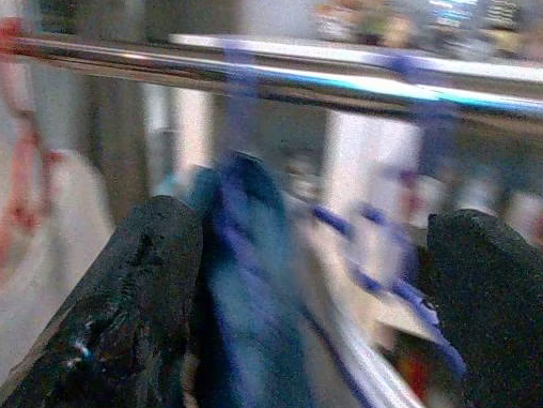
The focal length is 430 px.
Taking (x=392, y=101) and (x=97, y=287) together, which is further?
(x=392, y=101)

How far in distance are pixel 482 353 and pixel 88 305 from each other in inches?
2.74

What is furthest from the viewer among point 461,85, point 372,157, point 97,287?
point 372,157

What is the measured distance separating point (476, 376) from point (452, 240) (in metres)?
0.027

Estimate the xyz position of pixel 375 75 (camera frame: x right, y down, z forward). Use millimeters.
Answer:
(42, -51, 169)

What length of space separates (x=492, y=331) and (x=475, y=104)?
4.08 inches

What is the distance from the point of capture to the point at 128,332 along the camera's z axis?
64 mm

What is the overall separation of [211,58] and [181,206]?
119 mm

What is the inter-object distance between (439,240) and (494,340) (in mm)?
25

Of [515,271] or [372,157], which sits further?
[372,157]

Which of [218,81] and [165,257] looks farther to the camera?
[218,81]

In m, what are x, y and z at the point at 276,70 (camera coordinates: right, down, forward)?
(0.002, -0.058, 0.184)

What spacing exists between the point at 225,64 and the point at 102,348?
15.3cm

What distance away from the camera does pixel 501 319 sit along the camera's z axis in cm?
7.6

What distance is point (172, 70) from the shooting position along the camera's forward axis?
0.671ft

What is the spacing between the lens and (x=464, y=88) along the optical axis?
0.504ft

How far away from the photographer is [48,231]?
0.312 metres

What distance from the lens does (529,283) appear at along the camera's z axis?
0.229 feet

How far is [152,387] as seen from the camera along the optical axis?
70 mm

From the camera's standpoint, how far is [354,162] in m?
0.658

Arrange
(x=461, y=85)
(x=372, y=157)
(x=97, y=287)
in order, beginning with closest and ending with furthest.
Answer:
(x=97, y=287) → (x=461, y=85) → (x=372, y=157)

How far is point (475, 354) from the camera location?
0.084 m

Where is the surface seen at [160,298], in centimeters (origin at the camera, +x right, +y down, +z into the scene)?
(-1.8, 1.5, 7.2)
